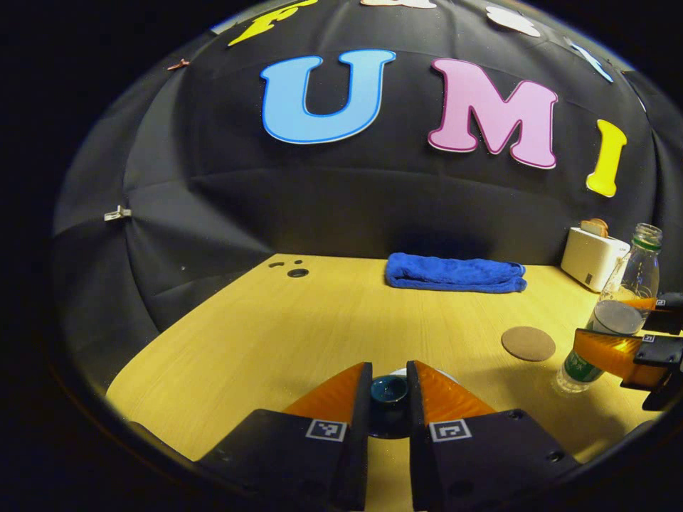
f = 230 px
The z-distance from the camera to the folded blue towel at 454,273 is 486 millimetres.
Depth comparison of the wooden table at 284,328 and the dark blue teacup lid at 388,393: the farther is the wooden table.
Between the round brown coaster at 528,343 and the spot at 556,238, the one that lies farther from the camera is the spot at 556,238.
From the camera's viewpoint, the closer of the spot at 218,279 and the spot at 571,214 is the spot at 571,214.
